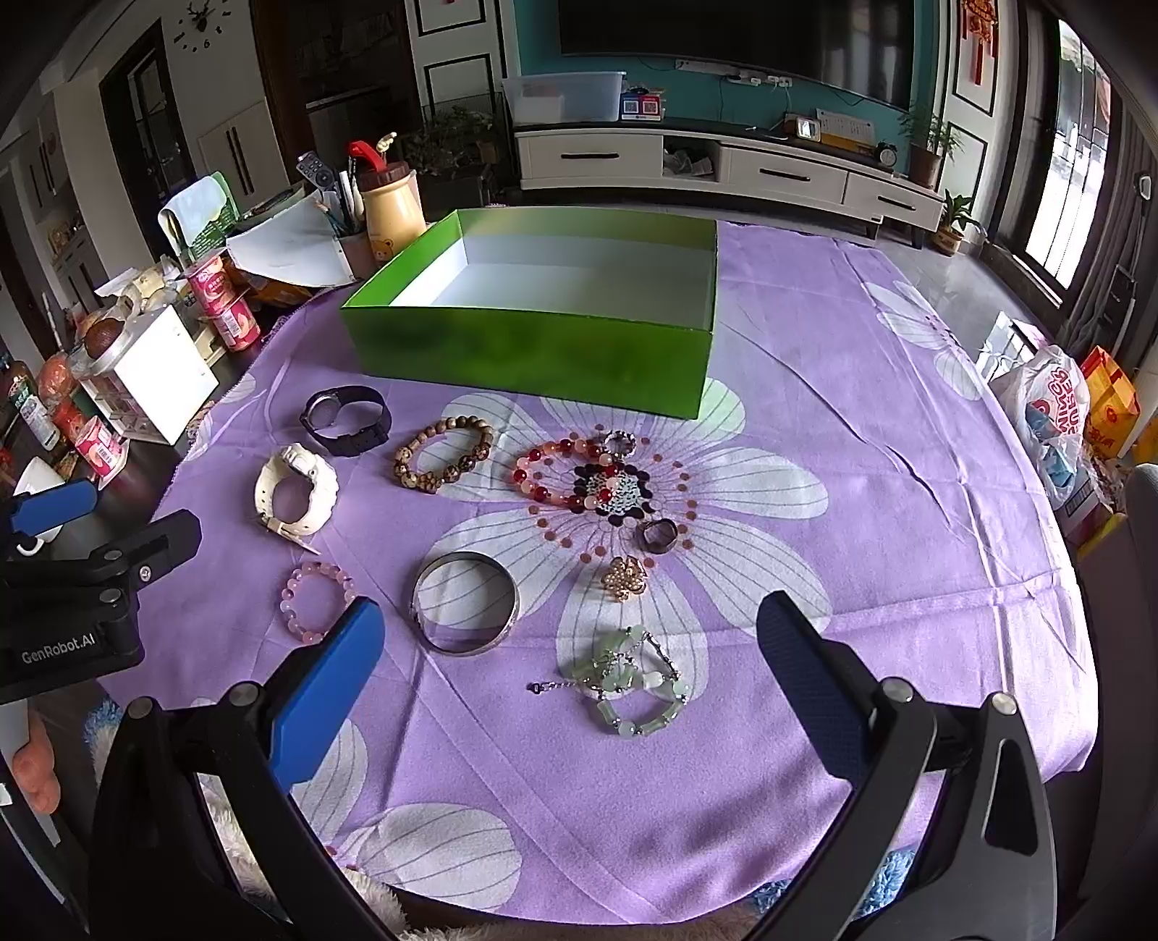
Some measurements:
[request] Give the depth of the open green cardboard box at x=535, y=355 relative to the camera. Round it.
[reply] The camera sees the open green cardboard box at x=535, y=355 at a depth of 0.29 meters.
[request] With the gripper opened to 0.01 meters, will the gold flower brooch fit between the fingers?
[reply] no
